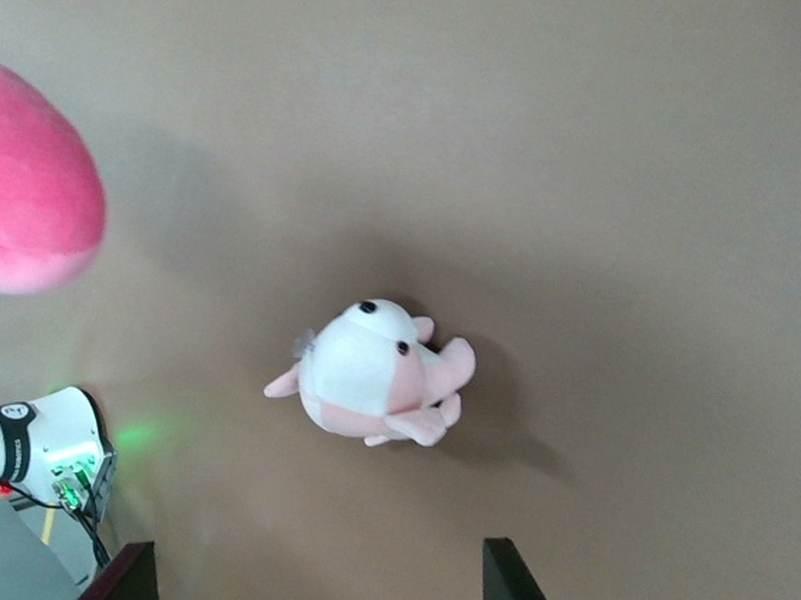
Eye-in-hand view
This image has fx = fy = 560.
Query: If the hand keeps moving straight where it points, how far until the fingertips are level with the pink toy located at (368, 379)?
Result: 261 millimeters
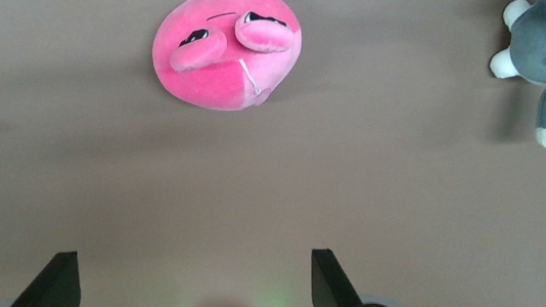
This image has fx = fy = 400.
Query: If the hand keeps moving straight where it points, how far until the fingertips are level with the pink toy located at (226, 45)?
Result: 276 millimeters
